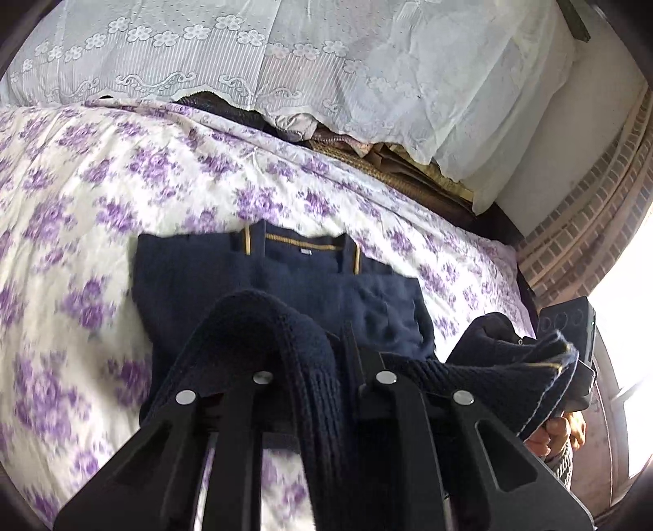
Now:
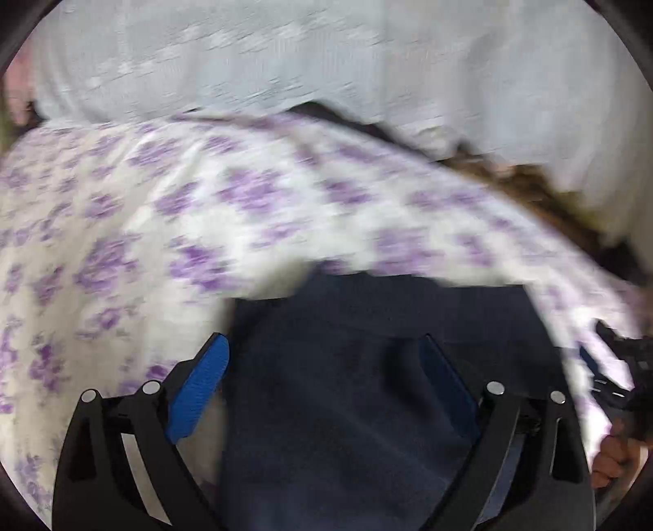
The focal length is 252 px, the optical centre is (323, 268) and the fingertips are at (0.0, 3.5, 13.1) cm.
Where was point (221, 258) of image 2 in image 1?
[130, 211]
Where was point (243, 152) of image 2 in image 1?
[144, 135]
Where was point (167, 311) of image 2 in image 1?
[97, 245]
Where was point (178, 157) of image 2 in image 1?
[96, 139]
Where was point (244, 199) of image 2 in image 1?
[145, 170]
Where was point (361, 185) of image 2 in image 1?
[228, 159]
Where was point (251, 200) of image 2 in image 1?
[150, 171]
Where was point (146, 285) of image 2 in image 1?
[80, 231]
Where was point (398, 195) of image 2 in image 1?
[256, 166]
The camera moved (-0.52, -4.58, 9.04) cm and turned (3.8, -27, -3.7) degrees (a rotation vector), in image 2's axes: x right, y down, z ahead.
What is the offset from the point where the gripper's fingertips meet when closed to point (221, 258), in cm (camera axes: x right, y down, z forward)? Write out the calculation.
In image 1: (130, 211)
Lens distortion: too large to triangulate
Estimated depth ≈ 18.1 cm
Right of the camera ≈ -7.8 cm
Down from the camera ≈ -0.8 cm
From the fingertips = (right, down, depth) - fingertips = (-7.8, -0.8, 18.1) - (0.0, 3.5, 13.1) = (-7.8, -4.3, 5.0) cm
Between the fingers? no
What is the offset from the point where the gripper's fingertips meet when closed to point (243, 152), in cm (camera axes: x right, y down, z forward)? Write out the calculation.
In image 1: (144, 135)
Lens distortion: too large to triangulate
Estimated depth ≈ 24.8 cm
Right of the camera ≈ -8.9 cm
Down from the camera ≈ -12.8 cm
From the fingertips = (right, down, depth) - fingertips = (-8.9, -12.8, 24.8) - (0.0, 3.5, 13.1) = (-8.9, -16.3, 11.7) cm
Between the fingers? no
